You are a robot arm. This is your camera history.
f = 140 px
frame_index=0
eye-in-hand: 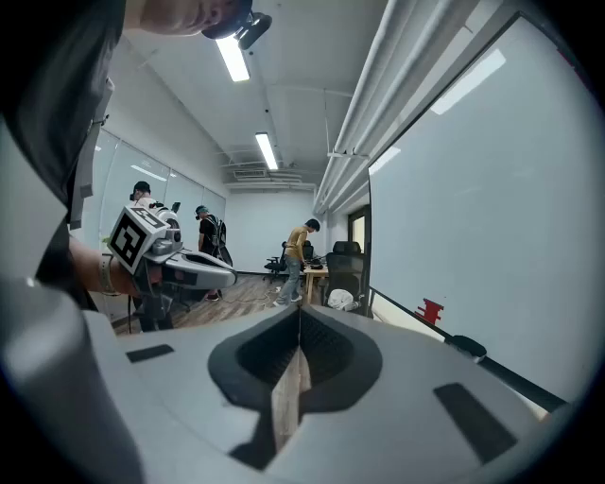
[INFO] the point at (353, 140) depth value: 1.2 metres
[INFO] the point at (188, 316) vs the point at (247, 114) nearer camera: the point at (188, 316)
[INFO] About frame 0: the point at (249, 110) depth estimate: 1.8 metres
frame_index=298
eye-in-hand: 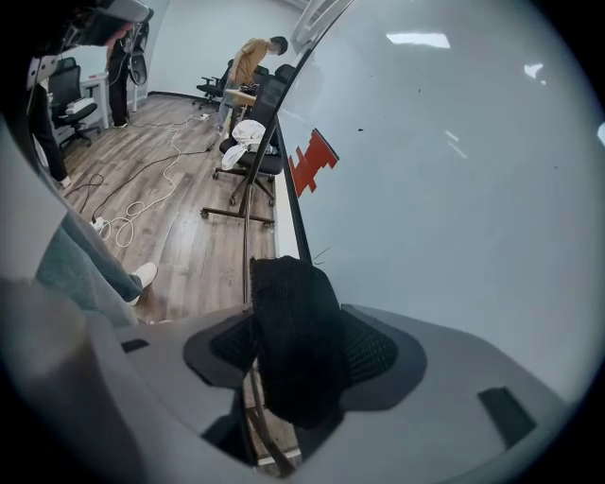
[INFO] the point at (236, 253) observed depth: 1.0 metres
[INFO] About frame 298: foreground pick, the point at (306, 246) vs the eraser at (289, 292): the eraser at (289, 292)
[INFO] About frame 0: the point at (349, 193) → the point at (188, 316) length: 3.3 metres
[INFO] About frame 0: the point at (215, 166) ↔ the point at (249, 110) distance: 2.0 metres
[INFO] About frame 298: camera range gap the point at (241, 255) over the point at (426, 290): 0.9 metres
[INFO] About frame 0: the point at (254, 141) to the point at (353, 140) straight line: 2.4 metres
